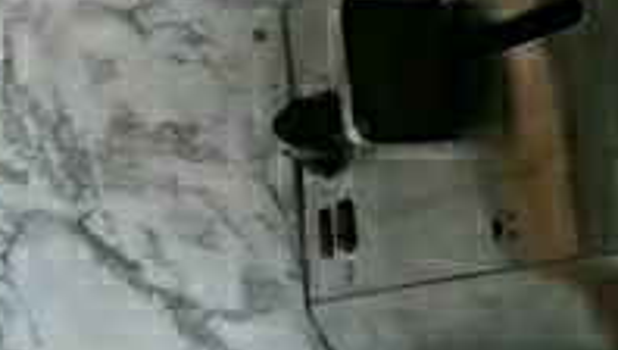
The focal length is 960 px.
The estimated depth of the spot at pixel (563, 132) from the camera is 216 mm.
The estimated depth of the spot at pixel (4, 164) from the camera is 328 mm.
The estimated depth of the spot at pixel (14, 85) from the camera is 334 mm.
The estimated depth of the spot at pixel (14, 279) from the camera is 322 mm.
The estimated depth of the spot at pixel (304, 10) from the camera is 332 mm.
